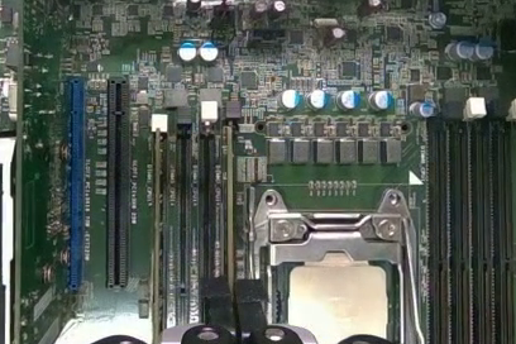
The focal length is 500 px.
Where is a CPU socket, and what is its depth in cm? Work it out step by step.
Pixel: (340, 297)
Endpoints: (249, 271), (416, 269)
Span in pixels = √((416 − 249)² + (271 − 269)²) = 167 px
Real span ≈ 7.4 cm
Distance from the camera = focal length × real span / span in pixels = 500 × 7.4 / 167 = 22.2 cm
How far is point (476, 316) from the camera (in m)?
0.224
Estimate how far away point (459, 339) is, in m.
0.223
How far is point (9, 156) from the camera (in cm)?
15.6
